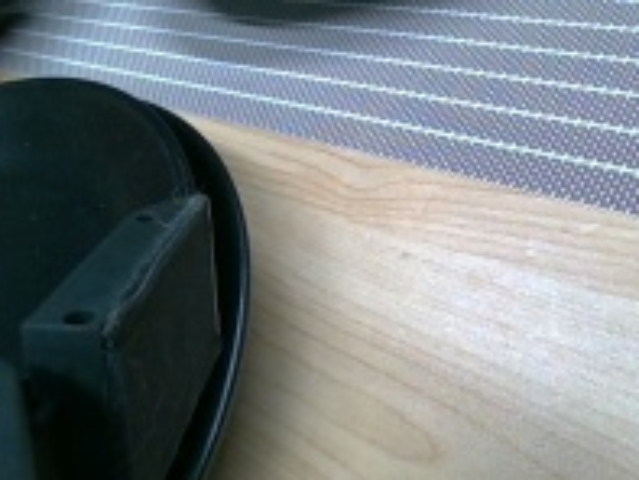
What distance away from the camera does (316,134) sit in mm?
222

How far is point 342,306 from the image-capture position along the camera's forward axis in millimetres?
179

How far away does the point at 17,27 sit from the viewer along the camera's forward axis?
36.0 centimetres

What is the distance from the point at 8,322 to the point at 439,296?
121 millimetres

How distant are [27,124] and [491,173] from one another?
0.15 meters

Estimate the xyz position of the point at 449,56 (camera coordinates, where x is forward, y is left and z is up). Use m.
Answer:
(0.219, -0.042, 0.058)

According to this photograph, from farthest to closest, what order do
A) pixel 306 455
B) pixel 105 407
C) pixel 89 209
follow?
1. pixel 89 209
2. pixel 306 455
3. pixel 105 407

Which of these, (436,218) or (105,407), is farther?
(436,218)

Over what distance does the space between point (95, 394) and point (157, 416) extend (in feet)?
0.04

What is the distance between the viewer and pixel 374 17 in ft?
0.81

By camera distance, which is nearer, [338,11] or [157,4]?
[338,11]

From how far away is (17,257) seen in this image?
0.22 meters

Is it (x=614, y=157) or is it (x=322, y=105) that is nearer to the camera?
(x=614, y=157)

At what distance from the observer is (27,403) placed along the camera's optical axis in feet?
0.24

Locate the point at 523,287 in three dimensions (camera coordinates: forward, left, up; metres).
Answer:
(0.161, -0.048, -0.011)

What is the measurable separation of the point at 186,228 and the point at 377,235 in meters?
0.10

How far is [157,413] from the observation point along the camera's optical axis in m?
0.09

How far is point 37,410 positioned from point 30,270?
149 mm

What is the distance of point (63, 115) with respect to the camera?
226 millimetres

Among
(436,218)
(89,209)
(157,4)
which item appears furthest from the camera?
(157,4)

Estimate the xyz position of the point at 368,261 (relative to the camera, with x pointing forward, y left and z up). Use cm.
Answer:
(18.4, -1.3, -0.5)

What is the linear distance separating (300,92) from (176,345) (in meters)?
0.16

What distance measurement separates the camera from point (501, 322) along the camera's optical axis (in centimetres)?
15.8
